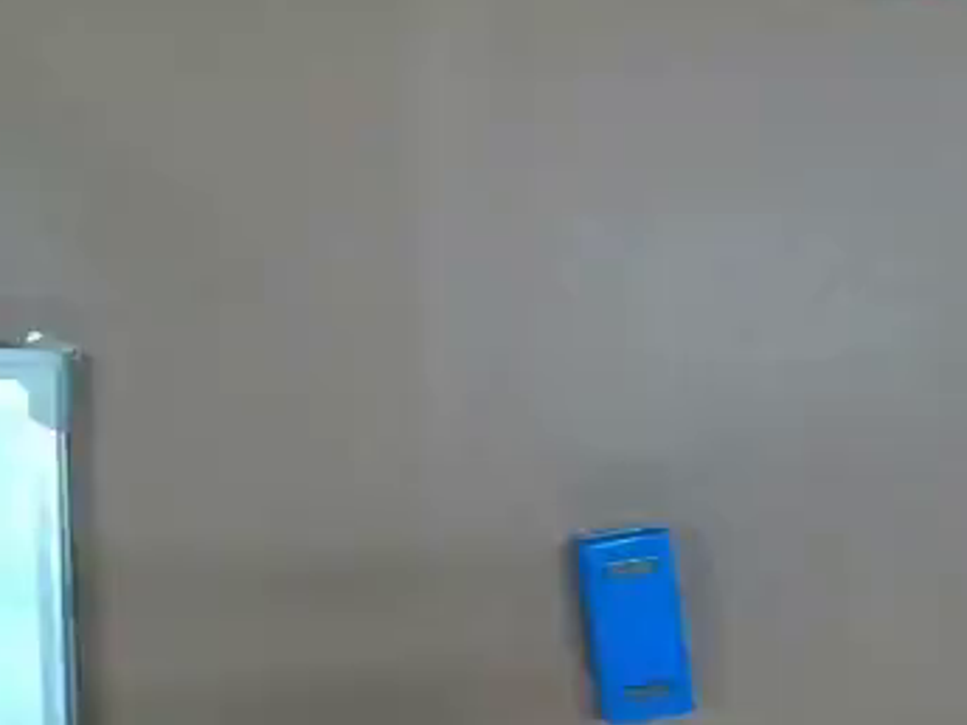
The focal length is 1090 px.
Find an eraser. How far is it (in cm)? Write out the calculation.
Position in the image: (636, 628)
Opposite edges: (621, 528), (644, 724)
Apparent size = sqrt((644 - 621)**2 + (724 - 528)**2) = 197 px
Physical size ~ 11.3 cm
Distance = focal length * physical size / apparent size = 1090 * 11.3 / 197 = 62.5 cm
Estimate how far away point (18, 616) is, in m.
0.628
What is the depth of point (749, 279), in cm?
63.8
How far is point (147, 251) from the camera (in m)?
0.623
